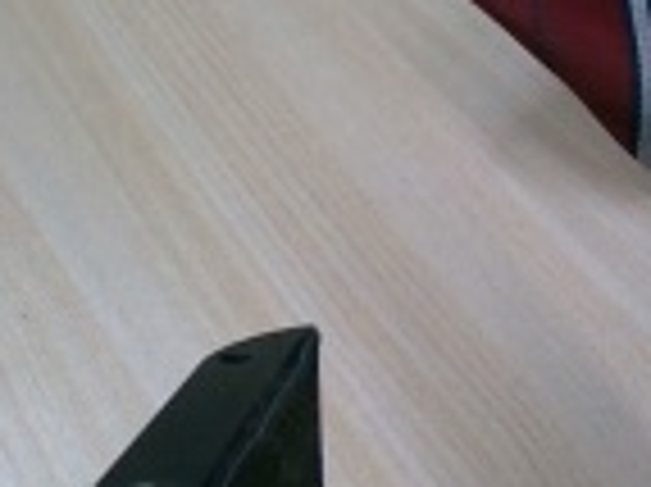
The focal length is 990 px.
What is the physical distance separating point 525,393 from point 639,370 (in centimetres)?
2.1

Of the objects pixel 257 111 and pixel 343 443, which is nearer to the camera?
pixel 343 443

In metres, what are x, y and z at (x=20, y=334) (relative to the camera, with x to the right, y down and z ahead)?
(-0.060, 0.019, 0.212)

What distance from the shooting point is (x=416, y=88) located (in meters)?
0.212

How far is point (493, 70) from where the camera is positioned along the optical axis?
0.208m

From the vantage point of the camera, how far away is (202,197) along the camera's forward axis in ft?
0.704

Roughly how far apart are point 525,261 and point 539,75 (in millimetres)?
42

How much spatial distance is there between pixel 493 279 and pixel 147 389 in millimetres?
70

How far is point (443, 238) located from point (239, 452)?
12.3 cm

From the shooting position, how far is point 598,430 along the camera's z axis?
171 mm

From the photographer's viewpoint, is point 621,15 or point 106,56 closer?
point 621,15

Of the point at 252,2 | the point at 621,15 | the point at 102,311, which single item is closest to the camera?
the point at 621,15

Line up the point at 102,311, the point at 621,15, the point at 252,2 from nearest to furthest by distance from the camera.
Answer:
the point at 621,15
the point at 102,311
the point at 252,2

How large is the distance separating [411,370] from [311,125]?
60 mm

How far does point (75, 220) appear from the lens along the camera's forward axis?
221mm

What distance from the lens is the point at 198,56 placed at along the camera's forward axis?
0.230 meters

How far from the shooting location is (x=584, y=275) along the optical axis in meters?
0.184

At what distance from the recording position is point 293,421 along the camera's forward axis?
0.090 meters

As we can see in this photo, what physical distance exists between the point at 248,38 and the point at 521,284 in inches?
3.38

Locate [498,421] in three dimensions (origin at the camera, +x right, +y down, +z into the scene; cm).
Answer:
(3.2, 3.2, 17.7)

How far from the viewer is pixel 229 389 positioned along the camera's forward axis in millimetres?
88

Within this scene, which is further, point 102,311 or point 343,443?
point 102,311

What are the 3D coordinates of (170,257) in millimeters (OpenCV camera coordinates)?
(-30, 3, 210)
